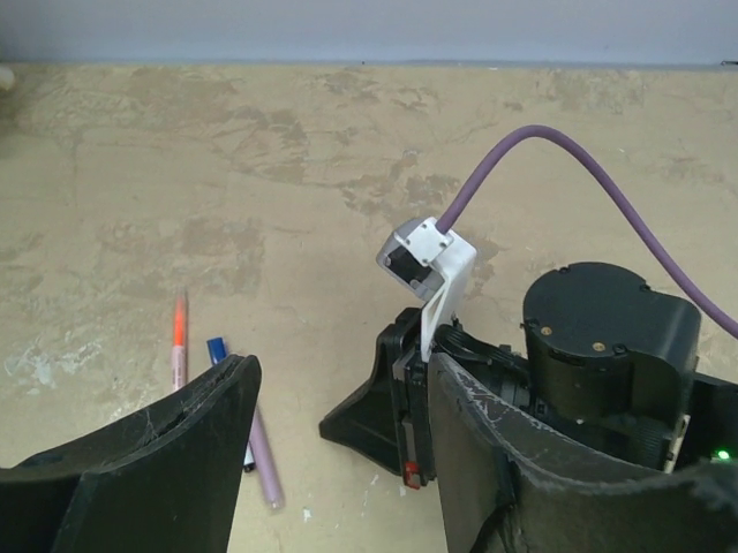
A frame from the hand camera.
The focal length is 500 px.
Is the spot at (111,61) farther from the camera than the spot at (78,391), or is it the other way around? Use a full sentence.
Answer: Between the spot at (111,61) and the spot at (78,391), the more distant from the lens is the spot at (111,61).
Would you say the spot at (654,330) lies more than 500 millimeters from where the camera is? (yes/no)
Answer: no
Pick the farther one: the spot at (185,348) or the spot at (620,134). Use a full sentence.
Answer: In terms of distance to the camera, between the spot at (185,348) and the spot at (620,134) the larger belongs to the spot at (620,134).
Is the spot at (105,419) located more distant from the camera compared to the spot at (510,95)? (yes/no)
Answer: no
